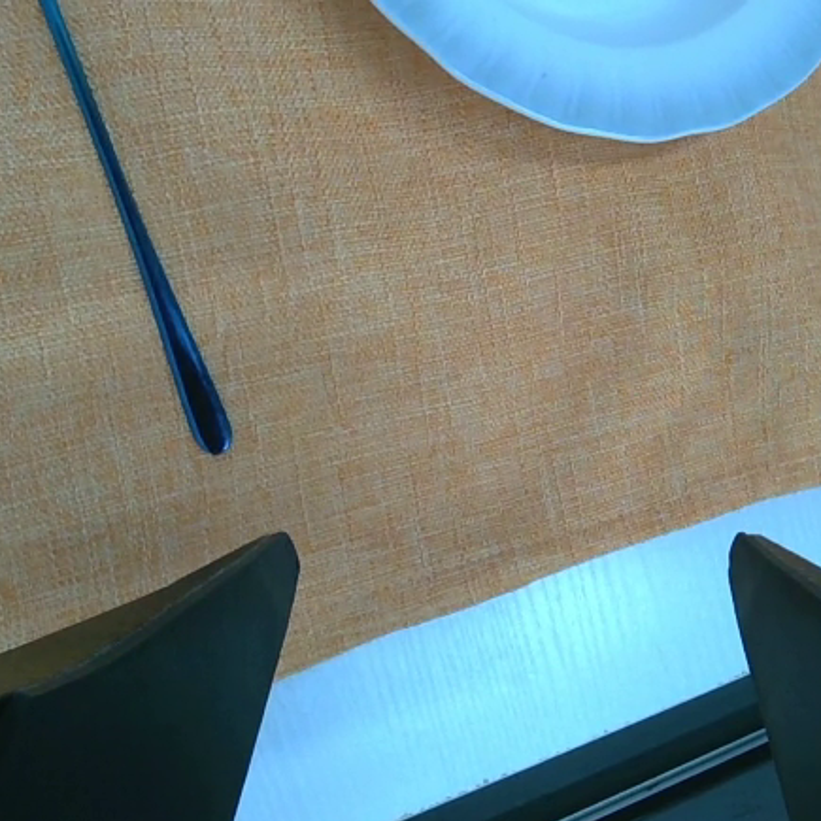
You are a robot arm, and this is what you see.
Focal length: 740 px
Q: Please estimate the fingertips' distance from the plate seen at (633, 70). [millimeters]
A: 170
